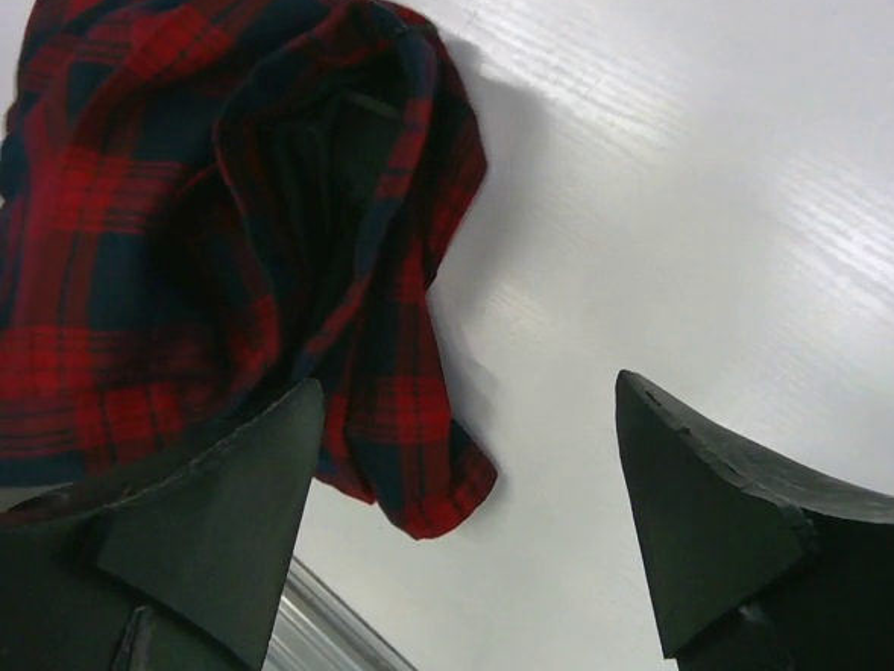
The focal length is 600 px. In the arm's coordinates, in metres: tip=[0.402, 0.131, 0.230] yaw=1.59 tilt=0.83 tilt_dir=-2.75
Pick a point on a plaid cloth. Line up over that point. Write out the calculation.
Plaid cloth: at (149, 146)
Going straight down, the gripper lands at: (612, 305)
Error right in the image ~ -0.209 m
Error up in the image ~ 0.085 m
Image right, in the arm's axes = (cos(yaw), sin(yaw)) = (cos(1.59), sin(1.59)) = (-0.019, 1.000)
Image up, in the arm's axes = (-sin(yaw), cos(yaw)) = (-1.000, -0.019)
Move = error right * image right + error up * image up = -0.209 * (-0.019, 1.000) + 0.085 * (-1.000, -0.019) = (-0.081, -0.211) m
Goal = tip + move = (0.402, 0.131) + (-0.081, -0.211) = (0.321, -0.080) m
Length of the move = sqrt((-0.081)**2 + (-0.211)**2) = 0.226 m
Lined up to begin with (within 0.02 m)? 0.226 >= 0.02, so no
